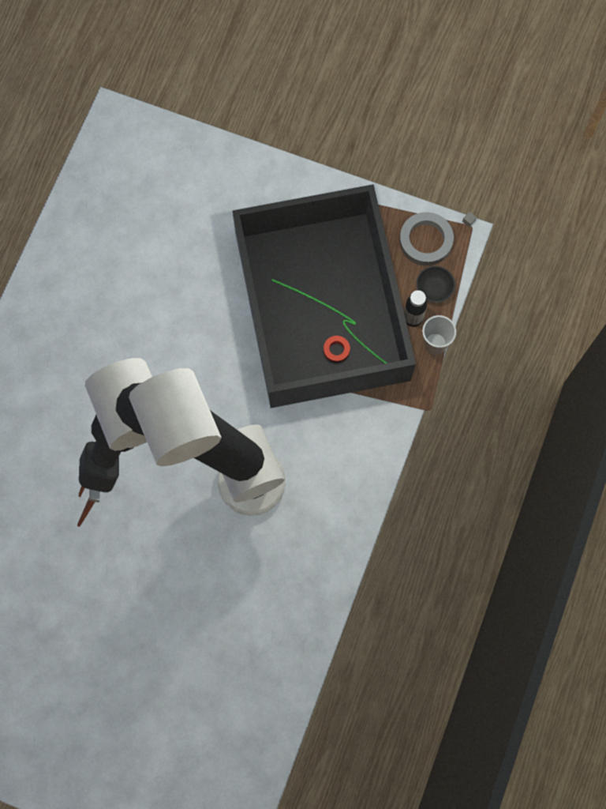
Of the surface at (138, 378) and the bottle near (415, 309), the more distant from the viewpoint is the bottle near (415, 309).
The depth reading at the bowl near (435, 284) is 8.7 feet.
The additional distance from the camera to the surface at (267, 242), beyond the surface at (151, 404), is 2.7 feet.
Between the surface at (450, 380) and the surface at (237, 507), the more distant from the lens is the surface at (450, 380).
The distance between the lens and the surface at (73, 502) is 8.3 feet.
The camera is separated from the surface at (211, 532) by 8.3 feet.
